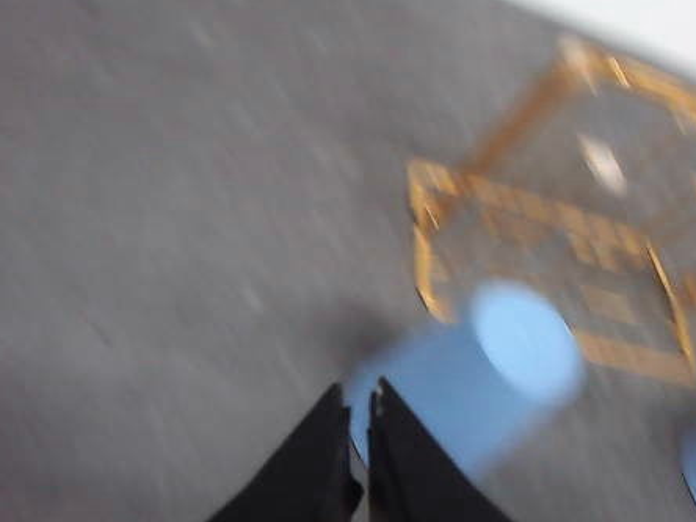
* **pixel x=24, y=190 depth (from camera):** 0.39m
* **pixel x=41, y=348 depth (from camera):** 0.34m
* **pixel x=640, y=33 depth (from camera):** 0.82m
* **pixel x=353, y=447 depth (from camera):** 0.11m
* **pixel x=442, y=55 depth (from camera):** 0.65m
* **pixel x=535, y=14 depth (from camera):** 0.78m
